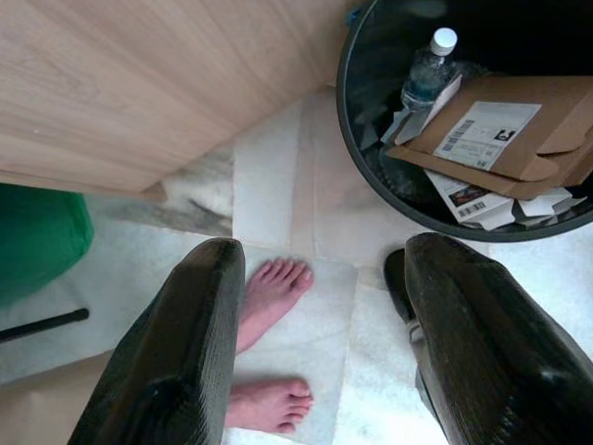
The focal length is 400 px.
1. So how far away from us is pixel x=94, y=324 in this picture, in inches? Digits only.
31.0
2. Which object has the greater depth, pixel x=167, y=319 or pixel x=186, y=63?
pixel x=186, y=63
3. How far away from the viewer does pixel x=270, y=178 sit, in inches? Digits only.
26.8
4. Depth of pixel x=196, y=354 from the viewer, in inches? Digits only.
2.3
